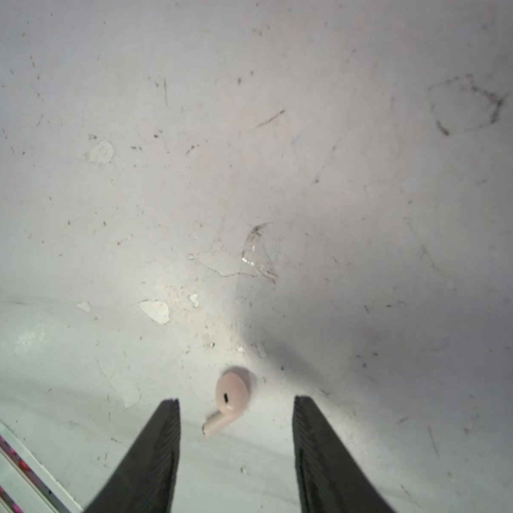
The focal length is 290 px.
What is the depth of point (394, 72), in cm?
11.4
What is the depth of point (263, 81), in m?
0.129
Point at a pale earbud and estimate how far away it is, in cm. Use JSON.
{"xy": [231, 387], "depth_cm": 13.5}
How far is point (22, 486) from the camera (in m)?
0.188
